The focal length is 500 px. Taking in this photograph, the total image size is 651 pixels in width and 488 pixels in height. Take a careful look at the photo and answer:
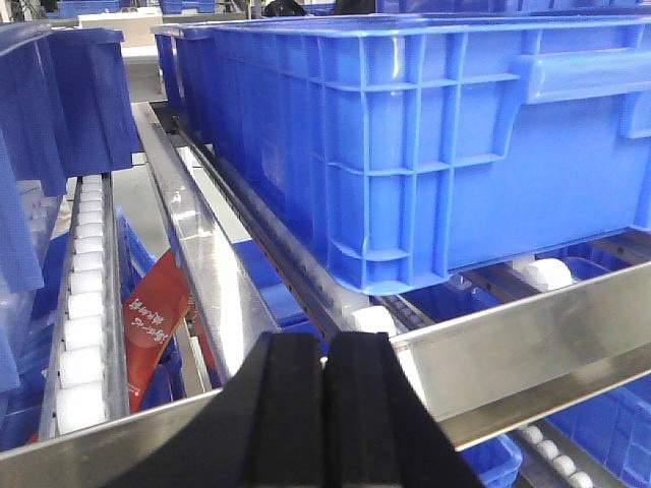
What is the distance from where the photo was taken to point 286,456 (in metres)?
0.071

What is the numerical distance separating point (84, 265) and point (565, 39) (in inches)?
15.78

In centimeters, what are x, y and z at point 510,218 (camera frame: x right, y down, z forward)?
(14.0, -0.2, 35.9)

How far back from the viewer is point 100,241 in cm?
48.1

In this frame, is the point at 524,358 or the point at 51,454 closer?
the point at 51,454

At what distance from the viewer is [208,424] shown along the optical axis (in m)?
0.077

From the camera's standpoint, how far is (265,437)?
76 mm

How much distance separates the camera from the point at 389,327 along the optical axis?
0.311 meters

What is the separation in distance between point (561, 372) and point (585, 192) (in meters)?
0.138

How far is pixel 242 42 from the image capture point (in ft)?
1.541

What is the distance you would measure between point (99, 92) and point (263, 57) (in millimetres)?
283

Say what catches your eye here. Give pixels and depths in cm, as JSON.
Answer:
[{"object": "blue bin", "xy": [457, 132], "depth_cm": 30.4}]

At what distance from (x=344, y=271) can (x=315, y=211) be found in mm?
52

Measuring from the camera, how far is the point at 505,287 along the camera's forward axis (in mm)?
392

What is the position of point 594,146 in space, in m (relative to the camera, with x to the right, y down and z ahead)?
(0.201, -0.054, 0.362)

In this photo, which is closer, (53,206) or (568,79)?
(568,79)

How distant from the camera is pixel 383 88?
0.280m

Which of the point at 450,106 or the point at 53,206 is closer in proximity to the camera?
the point at 450,106
